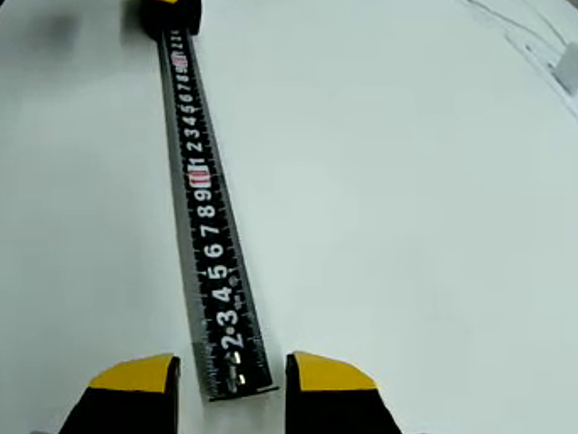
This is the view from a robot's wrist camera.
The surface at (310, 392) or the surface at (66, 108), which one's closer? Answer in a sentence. From the camera's viewpoint, the closer of the surface at (66, 108) and the surface at (310, 392) is the surface at (310, 392).
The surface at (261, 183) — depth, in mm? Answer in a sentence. The estimated depth of the surface at (261, 183) from the camera is 185 millimetres.
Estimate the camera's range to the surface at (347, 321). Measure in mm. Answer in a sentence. The surface at (347, 321) lies at roughly 159 millimetres from the camera.
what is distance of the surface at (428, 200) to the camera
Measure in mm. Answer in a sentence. Judging by eye, the surface at (428, 200) is 198 millimetres from the camera.
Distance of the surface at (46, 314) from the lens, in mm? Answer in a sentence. The surface at (46, 314) appears at a camera distance of 133 millimetres.
